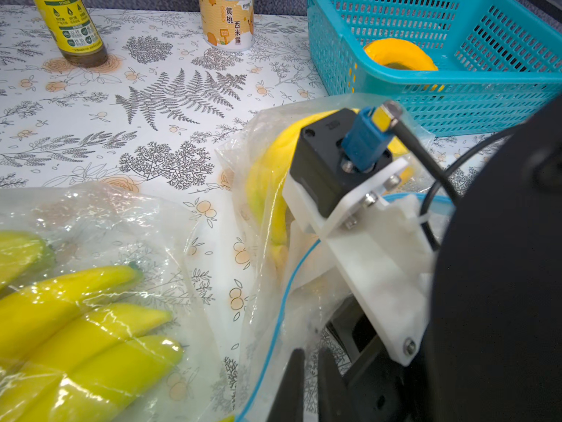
- With respect to the bottle located at [73, 34], does a leftward slide of the gripper in the camera image move it toward it or away from it?
- toward it
- In the camera's view, which direction should the gripper travel to reach the bottle located at [73, 34], right or left?
- left
